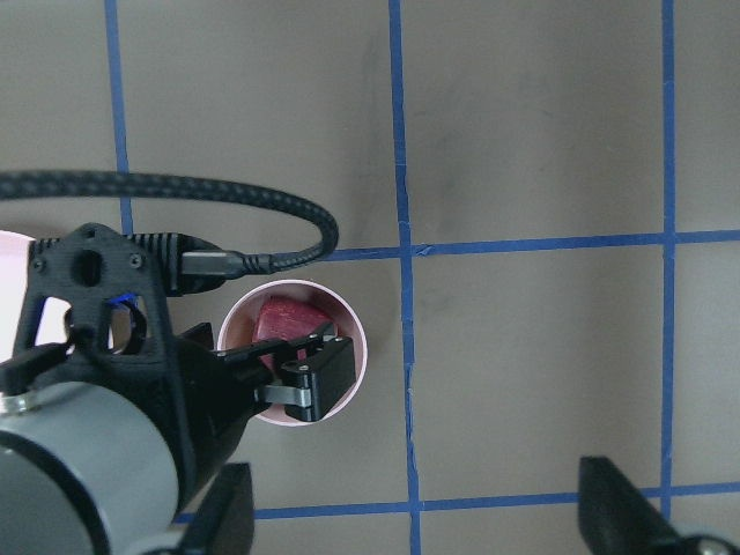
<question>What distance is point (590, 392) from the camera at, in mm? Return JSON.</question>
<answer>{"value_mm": 492}</answer>
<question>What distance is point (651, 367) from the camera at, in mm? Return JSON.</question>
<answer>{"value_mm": 491}</answer>
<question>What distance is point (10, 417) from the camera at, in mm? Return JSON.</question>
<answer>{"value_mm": 177}</answer>
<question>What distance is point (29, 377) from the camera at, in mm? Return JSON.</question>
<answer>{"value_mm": 198}</answer>
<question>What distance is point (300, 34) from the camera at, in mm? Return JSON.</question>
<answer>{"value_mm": 457}</answer>
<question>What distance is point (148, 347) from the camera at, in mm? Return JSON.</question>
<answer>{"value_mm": 226}</answer>
